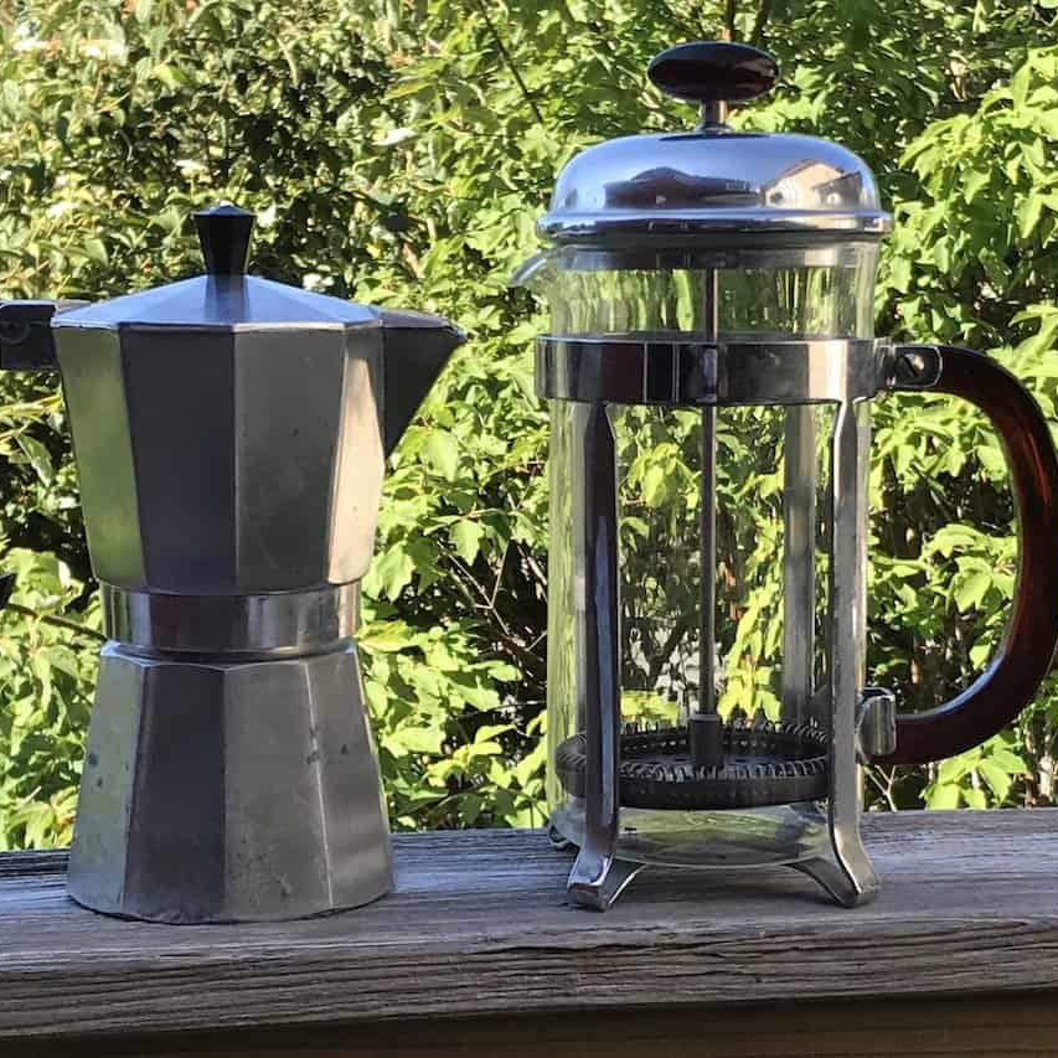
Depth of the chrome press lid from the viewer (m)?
roughly 0.807 meters
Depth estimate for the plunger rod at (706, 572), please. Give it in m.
roughly 0.866 meters
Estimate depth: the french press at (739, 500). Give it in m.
roughly 0.868 meters
